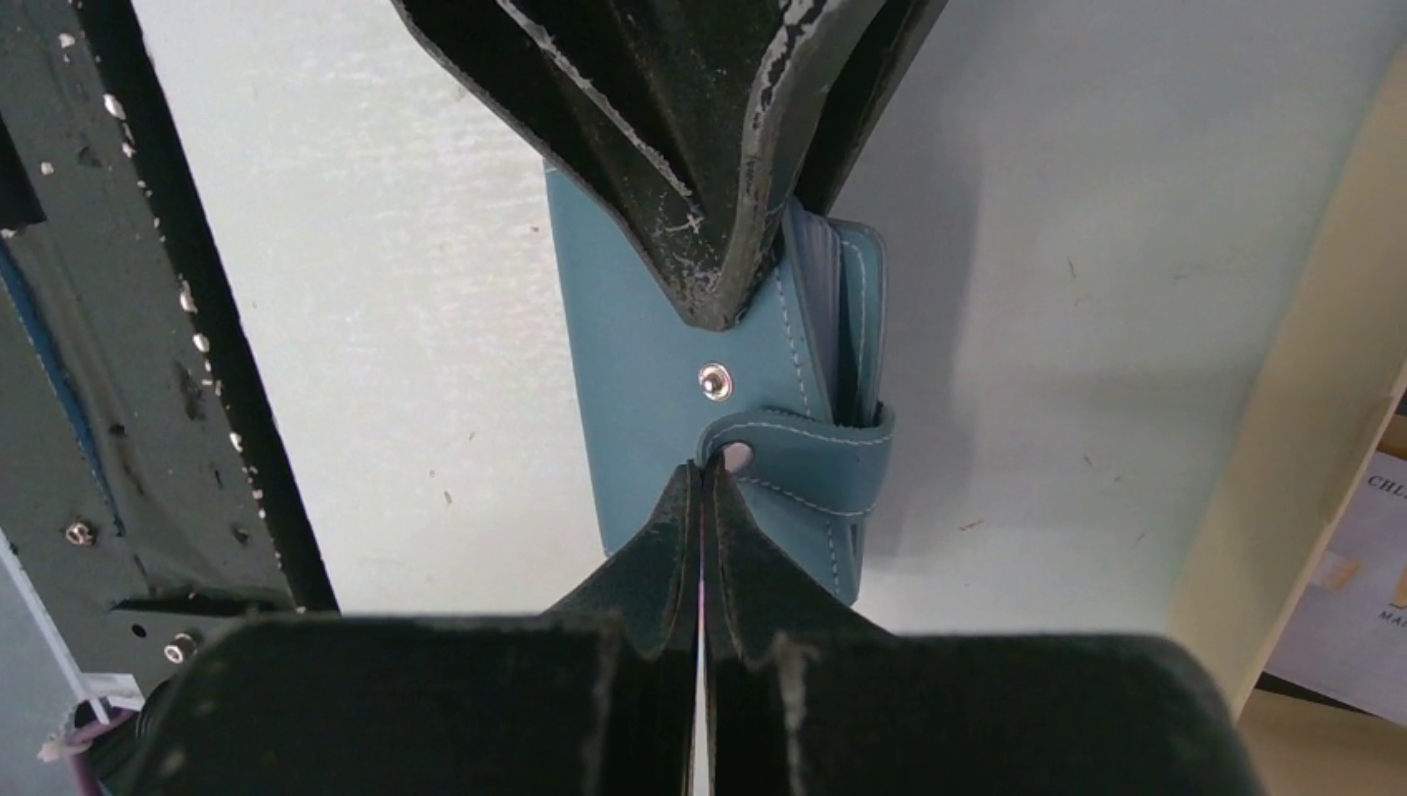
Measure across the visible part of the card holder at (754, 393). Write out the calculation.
True span ≈ 7.0 cm
Edge pixels: (574, 369), (890, 412)
Span in the image = √((890 − 574)² + (412 − 369)²) = 319 px
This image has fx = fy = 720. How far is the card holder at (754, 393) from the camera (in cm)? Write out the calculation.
Distance = focal length × true span / span in the image = 720 × 7.0 / 319 = 15.8 cm
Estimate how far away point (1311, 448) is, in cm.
13.2
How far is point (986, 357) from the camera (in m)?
0.171
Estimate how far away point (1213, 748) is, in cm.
3.0
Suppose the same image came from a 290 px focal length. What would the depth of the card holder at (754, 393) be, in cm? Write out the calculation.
Distance = focal length × true span / span in the image = 290 × 7.0 / 319 = 6.4 cm
